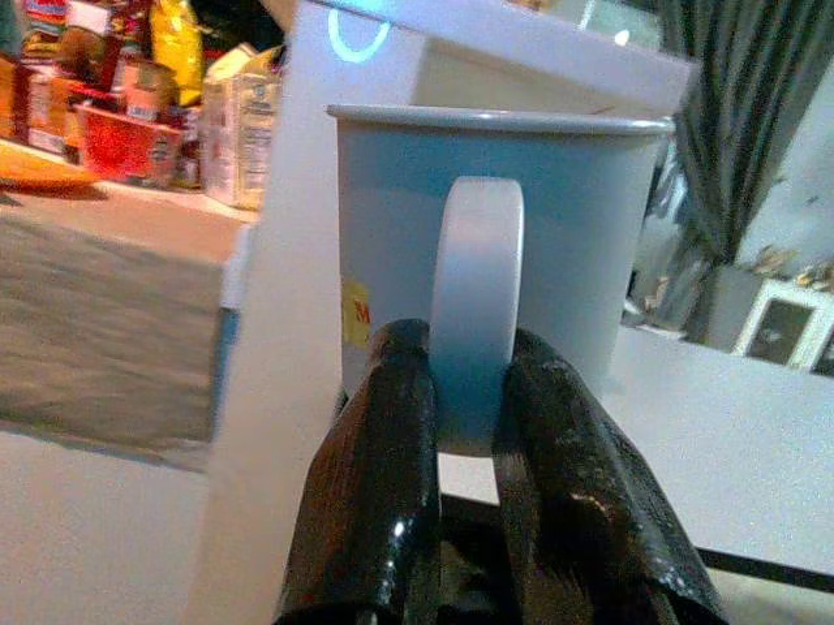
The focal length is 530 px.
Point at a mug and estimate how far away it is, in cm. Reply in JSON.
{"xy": [490, 222], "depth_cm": 8.6}
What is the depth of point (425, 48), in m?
0.365
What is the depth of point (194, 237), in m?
0.459
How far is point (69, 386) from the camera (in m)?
0.428
